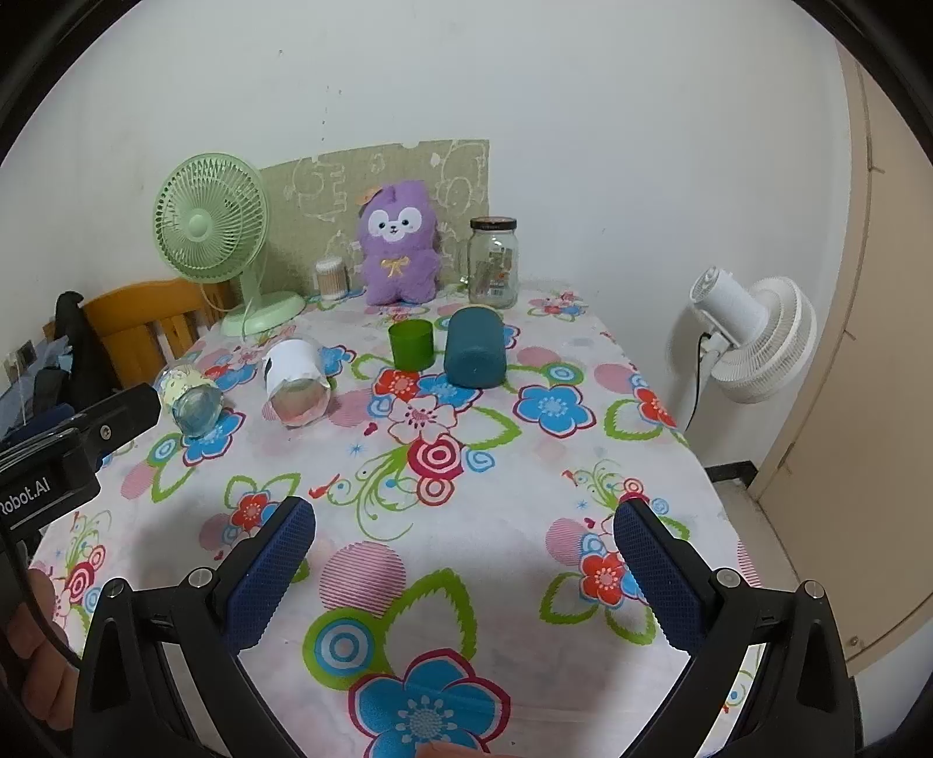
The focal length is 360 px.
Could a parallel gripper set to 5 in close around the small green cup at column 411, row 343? yes
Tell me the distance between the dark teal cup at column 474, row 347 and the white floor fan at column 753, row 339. 22.6 in
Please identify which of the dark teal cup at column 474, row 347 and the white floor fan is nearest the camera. the dark teal cup
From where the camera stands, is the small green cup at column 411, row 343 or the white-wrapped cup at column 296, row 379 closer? the white-wrapped cup
